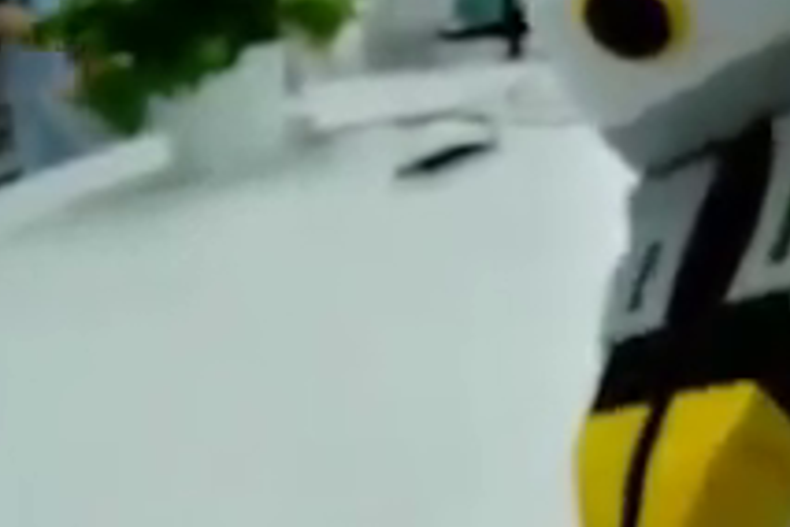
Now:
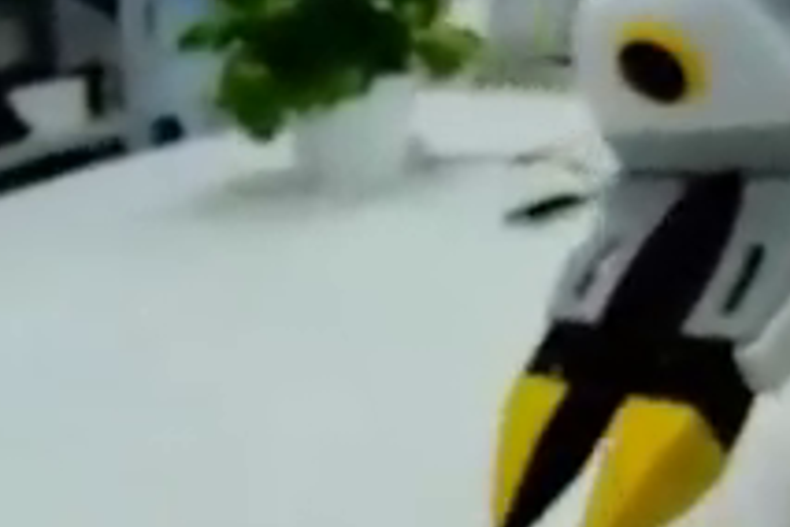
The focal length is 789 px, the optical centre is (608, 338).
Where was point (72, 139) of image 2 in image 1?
out of view
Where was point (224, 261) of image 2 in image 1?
[82, 263]
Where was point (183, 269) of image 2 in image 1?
[38, 278]
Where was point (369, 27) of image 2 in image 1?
out of view
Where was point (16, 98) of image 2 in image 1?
out of view
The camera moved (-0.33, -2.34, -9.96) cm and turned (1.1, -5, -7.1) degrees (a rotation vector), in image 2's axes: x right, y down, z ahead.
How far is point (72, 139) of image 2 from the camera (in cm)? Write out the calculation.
In image 1: out of view, so can't triangulate
Estimated depth ≈ 201.5 cm
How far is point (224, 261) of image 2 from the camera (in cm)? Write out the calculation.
In image 1: (82, 263)
Lens distortion: too large to triangulate
Estimated depth ≈ 60.3 cm
